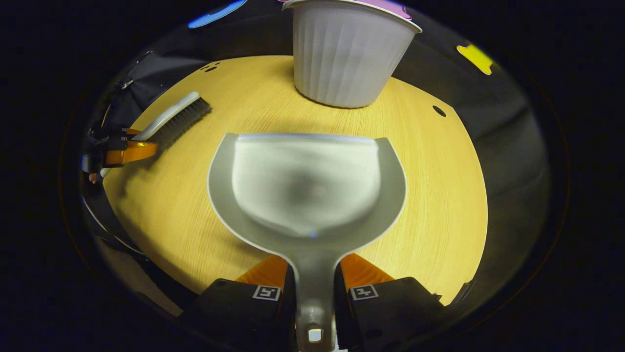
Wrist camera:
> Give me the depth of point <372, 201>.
Around 6.5 inches.
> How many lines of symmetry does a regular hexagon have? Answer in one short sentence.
A regular hexagon has six lines of symmetry.
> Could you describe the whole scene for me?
A wide-angle camera looks down on a light wood-coloured surface with dark material around it. A pale grey dustpan is held by its handle between black and orange gripper fingers, and a brush with a white back and dark bristles is off to the left, by another orange and black gripper part. A ribbed whitish container stands at the far side.
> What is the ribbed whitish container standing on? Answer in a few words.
The light wood-coloured surface
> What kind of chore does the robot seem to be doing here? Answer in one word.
Cleaning
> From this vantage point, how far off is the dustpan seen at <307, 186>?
The depth is 6.8 inches.
